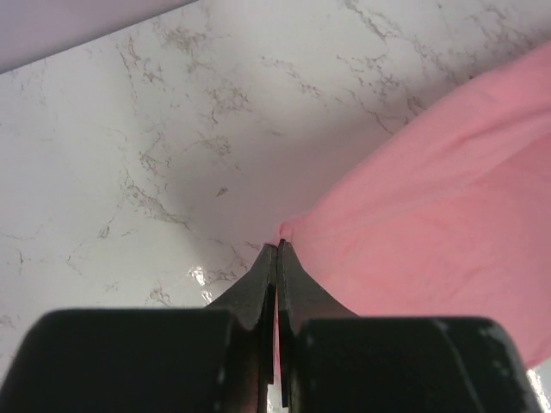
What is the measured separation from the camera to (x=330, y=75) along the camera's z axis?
338 mm

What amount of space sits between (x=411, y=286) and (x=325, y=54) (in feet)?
0.820

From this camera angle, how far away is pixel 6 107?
287 millimetres

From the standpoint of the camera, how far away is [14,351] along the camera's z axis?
29.0 centimetres

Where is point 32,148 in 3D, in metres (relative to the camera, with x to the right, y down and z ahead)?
(-0.216, -0.052, 0.291)

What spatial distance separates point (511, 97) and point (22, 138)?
18.03 inches

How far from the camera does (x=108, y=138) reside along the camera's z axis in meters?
0.302

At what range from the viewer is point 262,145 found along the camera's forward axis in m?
0.327

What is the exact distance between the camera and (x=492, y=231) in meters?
0.358

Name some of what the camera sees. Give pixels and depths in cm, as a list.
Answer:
- pink cloth [430,207]: 34.5 cm

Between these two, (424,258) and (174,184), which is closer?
(174,184)

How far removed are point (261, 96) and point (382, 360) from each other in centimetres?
32.1

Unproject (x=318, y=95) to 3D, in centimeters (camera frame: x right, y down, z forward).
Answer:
(3.8, -11.3, 33.6)

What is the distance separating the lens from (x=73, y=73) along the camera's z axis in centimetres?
29.6

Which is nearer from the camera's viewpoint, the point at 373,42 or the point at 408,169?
the point at 408,169

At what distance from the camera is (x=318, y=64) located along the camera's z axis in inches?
13.23

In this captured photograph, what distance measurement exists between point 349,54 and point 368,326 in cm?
35.6

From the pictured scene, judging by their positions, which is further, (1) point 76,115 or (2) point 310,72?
(2) point 310,72
